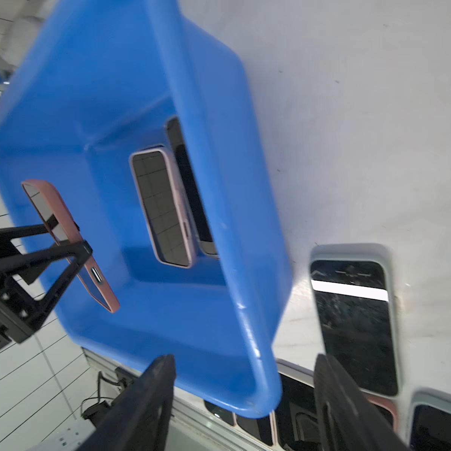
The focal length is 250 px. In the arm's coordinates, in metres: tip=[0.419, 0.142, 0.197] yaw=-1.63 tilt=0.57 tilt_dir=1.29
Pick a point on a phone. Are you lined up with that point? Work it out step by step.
Phone: pixel (63, 217)
Where the gripper would land: (348, 226)
Error right in the picture ≈ -0.219 m
Error up in the picture ≈ 0.009 m
Picture right, in the arm's axes = (cos(yaw), sin(yaw)) = (cos(-1.63), sin(-1.63)) = (-0.059, -0.998)
Picture up, in the arm's axes = (-sin(yaw), cos(yaw)) = (0.998, -0.059)
Move = error right · picture right + error up · picture up = -0.219 · (-0.059, -0.998) + 0.009 · (0.998, -0.059) = (0.022, 0.218) m
Target = tip + move = (0.419, 0.142) + (0.022, 0.218) = (0.441, 0.360) m
Length of the move = √(0.022² + 0.218²) = 0.219 m
Lined up (within 0.02 m)? 0.219 ≥ 0.02, so no
